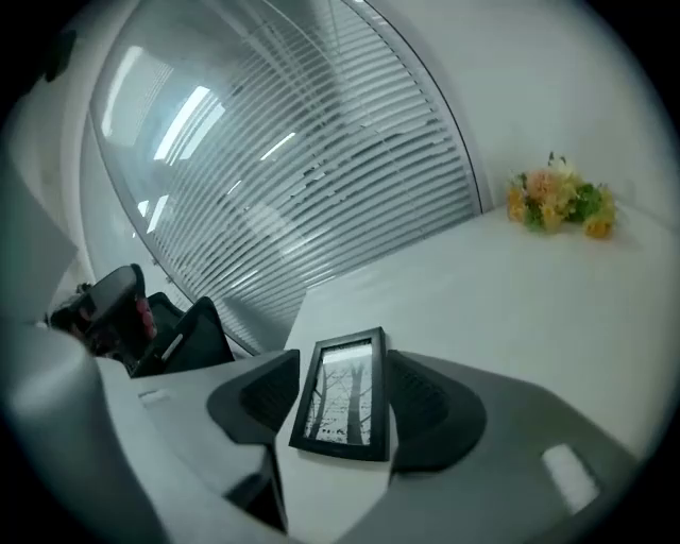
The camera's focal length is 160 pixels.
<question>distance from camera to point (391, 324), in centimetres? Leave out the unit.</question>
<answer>22.4</answer>
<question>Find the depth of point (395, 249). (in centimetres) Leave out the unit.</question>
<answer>38.3</answer>
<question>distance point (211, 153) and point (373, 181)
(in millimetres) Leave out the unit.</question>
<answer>427</answer>
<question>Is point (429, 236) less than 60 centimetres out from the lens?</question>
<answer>yes</answer>
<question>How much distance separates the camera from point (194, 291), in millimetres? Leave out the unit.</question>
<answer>562</answer>
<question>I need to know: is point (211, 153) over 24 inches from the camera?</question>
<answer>no</answer>
